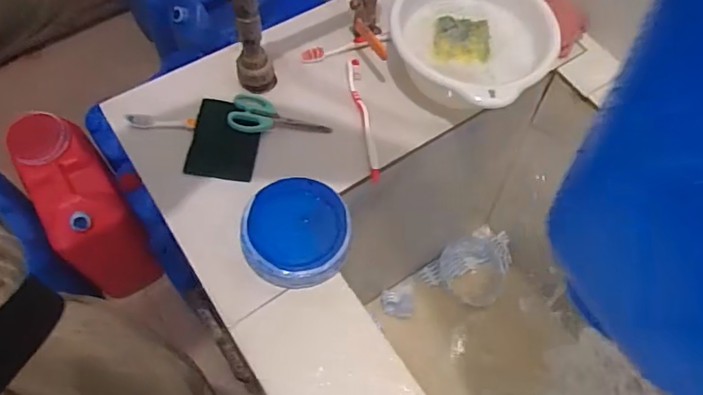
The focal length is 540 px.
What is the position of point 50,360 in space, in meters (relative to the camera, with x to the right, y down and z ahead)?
(-0.183, 0.099, 0.328)

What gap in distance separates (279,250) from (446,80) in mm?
267

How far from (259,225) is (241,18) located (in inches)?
8.92

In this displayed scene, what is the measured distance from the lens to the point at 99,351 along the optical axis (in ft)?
1.224

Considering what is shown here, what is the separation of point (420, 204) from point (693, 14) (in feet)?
2.253

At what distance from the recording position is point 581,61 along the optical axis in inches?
29.33

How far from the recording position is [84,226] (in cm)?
110.0

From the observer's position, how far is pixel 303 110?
67.3 cm

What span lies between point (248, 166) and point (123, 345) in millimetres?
278

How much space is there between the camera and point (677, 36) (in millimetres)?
218

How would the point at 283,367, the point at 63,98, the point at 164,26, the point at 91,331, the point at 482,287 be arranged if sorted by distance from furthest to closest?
the point at 63,98 → the point at 164,26 → the point at 482,287 → the point at 283,367 → the point at 91,331

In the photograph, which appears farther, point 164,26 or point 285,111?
point 164,26

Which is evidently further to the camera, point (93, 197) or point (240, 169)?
point (93, 197)

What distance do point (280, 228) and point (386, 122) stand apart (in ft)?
0.687

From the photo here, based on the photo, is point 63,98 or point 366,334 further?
point 63,98

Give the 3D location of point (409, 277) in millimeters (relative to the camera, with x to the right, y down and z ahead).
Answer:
(110, 151, 1020)

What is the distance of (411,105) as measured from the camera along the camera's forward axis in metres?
0.692

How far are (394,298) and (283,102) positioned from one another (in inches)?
17.40

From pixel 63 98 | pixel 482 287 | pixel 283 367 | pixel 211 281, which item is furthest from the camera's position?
pixel 63 98

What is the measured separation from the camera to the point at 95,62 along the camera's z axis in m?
1.897

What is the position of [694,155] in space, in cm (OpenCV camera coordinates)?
(14.0, -1.7, 22.1)

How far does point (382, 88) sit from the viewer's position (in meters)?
0.699

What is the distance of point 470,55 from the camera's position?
2.230ft
